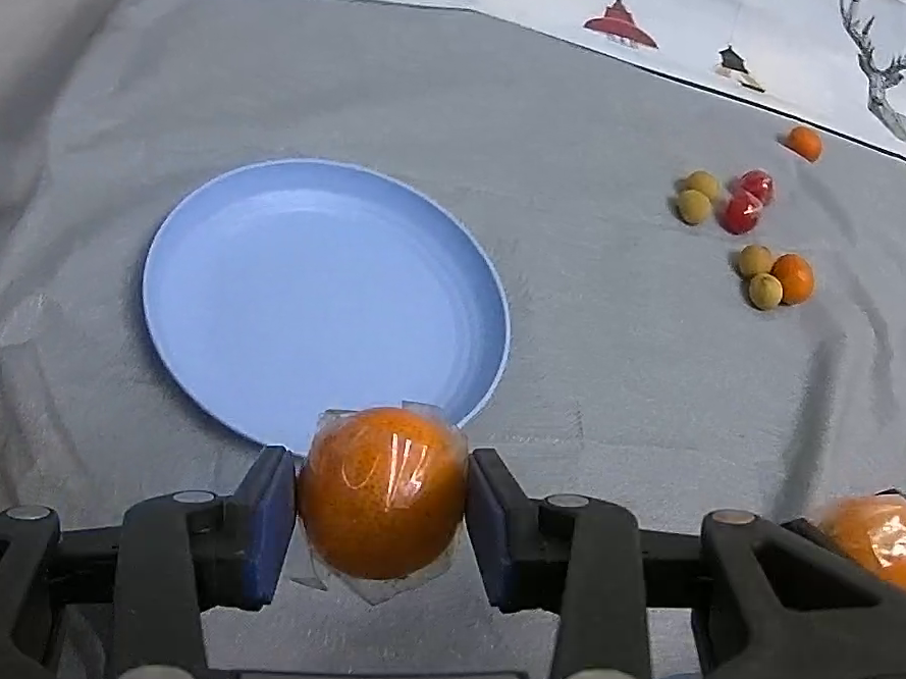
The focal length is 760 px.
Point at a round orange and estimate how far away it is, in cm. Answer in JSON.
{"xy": [385, 477], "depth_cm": 12.9}
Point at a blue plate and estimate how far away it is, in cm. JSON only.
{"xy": [301, 284], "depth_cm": 42.4}
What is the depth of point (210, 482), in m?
0.346
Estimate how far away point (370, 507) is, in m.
0.127
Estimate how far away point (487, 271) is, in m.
0.439
